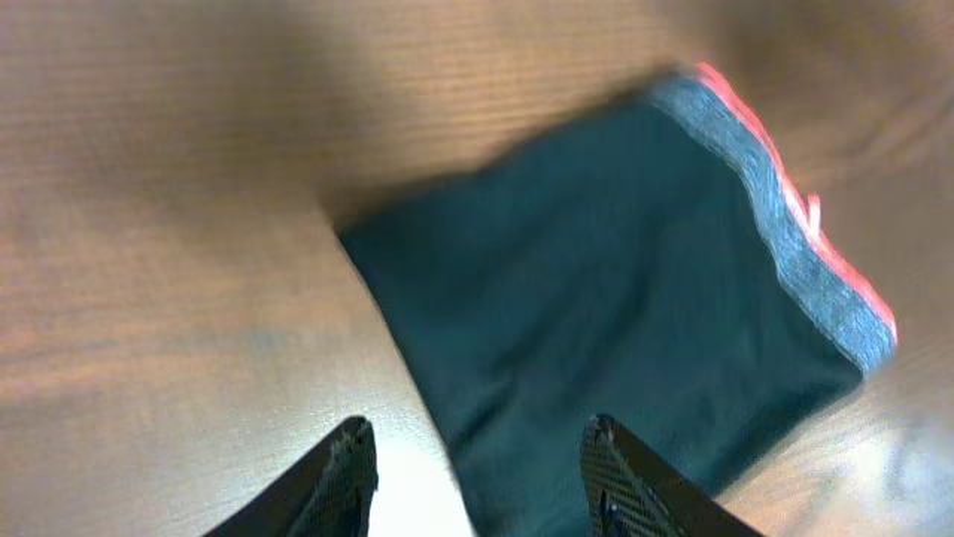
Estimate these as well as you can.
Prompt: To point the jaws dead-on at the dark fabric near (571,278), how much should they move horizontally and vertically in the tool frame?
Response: right 50 mm / down 48 mm

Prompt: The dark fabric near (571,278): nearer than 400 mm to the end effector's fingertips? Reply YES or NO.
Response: YES

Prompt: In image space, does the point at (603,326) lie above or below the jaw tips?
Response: above

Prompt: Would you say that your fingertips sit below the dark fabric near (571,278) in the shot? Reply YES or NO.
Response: YES

